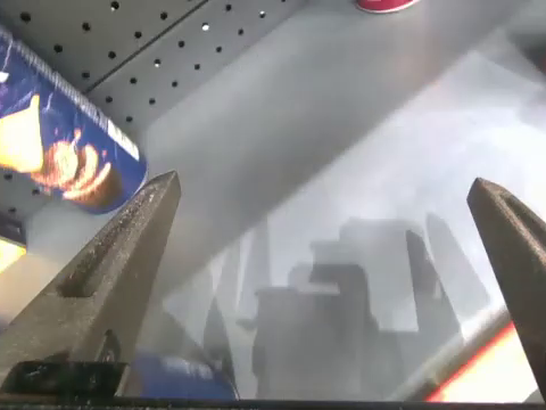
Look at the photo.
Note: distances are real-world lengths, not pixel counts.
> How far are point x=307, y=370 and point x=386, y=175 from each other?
approx. 127mm
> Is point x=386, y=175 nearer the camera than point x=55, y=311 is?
no
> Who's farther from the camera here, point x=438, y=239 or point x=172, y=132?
point x=172, y=132
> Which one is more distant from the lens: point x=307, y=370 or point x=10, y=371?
point x=307, y=370
